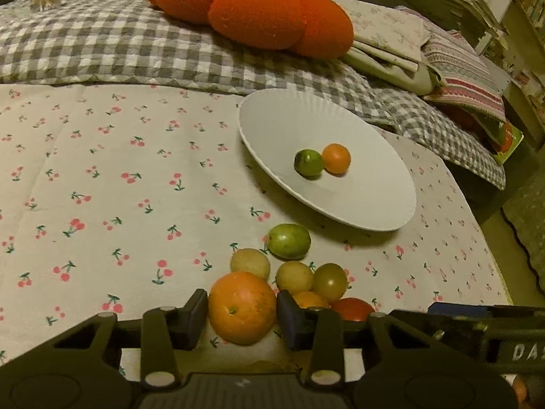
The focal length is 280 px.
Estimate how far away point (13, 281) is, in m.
0.15
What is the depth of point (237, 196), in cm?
24.5
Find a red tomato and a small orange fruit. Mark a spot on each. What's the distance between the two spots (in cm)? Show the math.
Red tomato: at (353, 308), depth ≈ 18.3 cm
Small orange fruit: at (336, 158), depth ≈ 29.0 cm
Gap in the image plane ≈ 13.6 cm
Depth gap = 29.0 - 18.3 = 10.7 cm
Straight-line distance = sqrt(gap in the image plane^2 + depth gap^2) = sqrt(13.6^2 + 10.7^2) = 17.3 cm
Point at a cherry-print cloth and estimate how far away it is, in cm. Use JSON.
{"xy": [57, 187], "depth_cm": 19.9}
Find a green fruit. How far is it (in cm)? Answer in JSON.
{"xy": [289, 240], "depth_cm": 21.0}
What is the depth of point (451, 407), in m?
0.04
